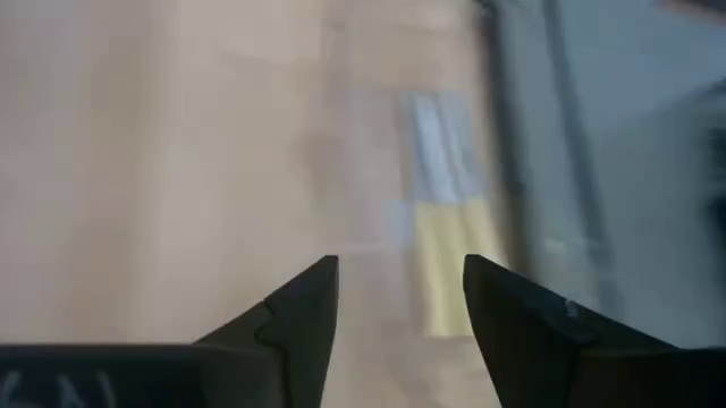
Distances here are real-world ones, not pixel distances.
The vector from the point at (158,223) to the point at (99,240) has a length of 36 mm.
For the point at (420,26) versus the point at (186,354), the deeper object is the point at (420,26).
Comparing the point at (632,177) with the point at (99,240), the object at greater depth is the point at (632,177).
The difference in camera distance, the point at (670,282) minus the point at (158,223), is 170 mm.
